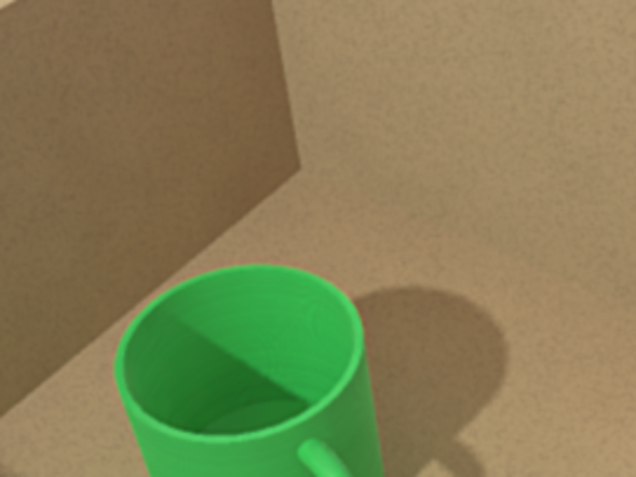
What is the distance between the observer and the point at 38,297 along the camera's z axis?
555 millimetres

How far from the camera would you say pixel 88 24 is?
0.53 metres

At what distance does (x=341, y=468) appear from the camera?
0.42m

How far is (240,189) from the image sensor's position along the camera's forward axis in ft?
2.09

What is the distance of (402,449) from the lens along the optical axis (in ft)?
1.69

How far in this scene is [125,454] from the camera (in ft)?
1.76

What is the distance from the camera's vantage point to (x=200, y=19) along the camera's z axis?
575mm

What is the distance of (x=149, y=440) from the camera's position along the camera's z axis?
1.462ft
